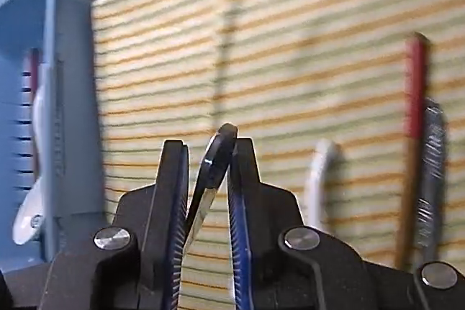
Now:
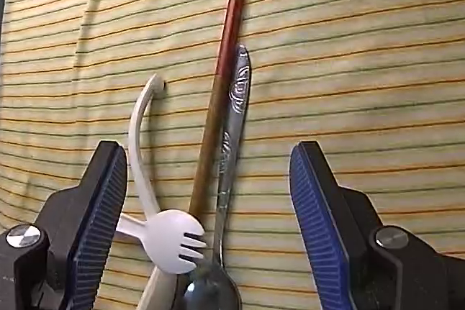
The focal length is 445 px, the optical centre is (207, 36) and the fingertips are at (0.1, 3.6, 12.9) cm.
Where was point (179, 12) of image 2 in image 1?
[342, 61]
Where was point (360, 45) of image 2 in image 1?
out of view
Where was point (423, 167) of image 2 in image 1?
out of view
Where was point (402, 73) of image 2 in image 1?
out of view
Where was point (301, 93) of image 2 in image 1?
out of view
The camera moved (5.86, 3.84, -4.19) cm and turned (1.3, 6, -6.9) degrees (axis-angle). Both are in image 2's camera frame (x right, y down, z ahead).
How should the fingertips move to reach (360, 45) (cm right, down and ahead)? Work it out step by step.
In image 1: out of view, so can't triangulate
Depth: about 19.4 cm
Right of the camera: about 7.0 cm
Down from the camera: about 0.4 cm
Offset = (right, down, depth) - fingertips = (7.0, 0.4, 19.4) - (0.1, 3.6, 12.9) = (6.9, -3.2, 6.5) cm
Between the fingers? no
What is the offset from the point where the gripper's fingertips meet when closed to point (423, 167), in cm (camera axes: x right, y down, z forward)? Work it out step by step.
In image 1: out of view, so can't triangulate
Depth: about 16.2 cm
Right of the camera: about 8.9 cm
Down from the camera: about 5.4 cm
Offset = (right, down, depth) - fingertips = (8.9, 5.4, 16.2) - (0.1, 3.6, 12.9) = (8.8, 1.8, 3.3) cm
Between the fingers? no
